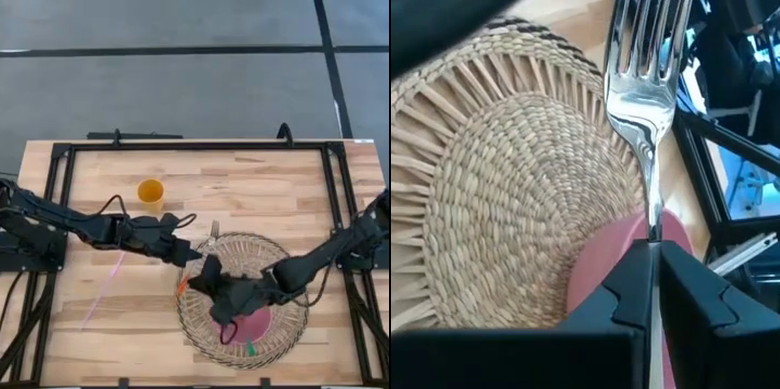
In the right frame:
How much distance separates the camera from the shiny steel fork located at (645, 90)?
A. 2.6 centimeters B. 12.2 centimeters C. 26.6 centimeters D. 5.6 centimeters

B

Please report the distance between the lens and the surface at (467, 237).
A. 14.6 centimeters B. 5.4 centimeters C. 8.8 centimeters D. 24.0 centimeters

D

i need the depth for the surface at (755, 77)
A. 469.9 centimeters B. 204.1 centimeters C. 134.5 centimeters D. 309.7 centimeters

B

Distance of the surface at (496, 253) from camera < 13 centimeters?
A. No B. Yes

A

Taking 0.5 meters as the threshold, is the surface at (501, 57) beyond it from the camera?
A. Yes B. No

B

